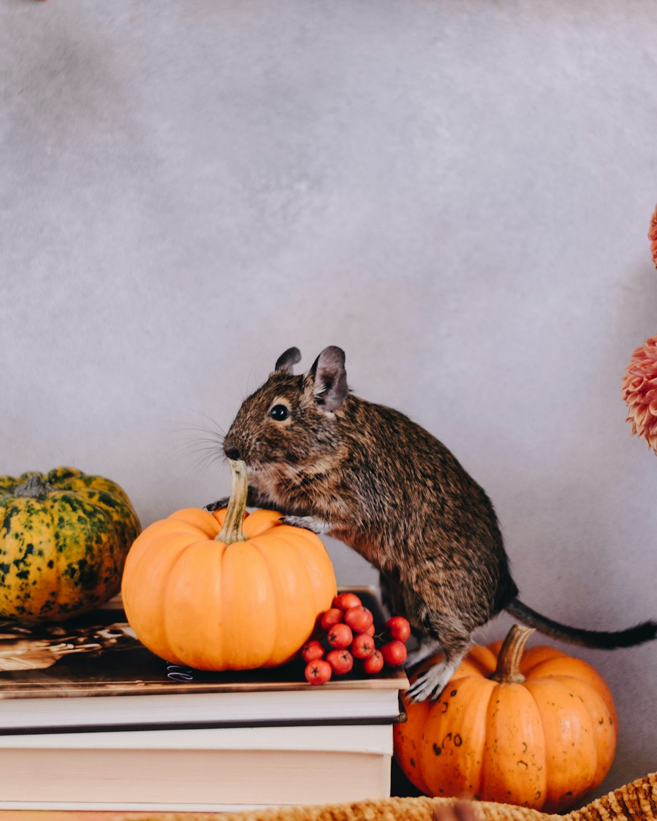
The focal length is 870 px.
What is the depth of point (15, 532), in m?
0.348
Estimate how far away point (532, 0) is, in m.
0.431
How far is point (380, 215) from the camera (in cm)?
44.1
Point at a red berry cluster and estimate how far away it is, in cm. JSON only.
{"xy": [353, 641], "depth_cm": 32.1}
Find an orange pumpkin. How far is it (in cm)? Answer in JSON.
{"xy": [512, 728], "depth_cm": 35.1}
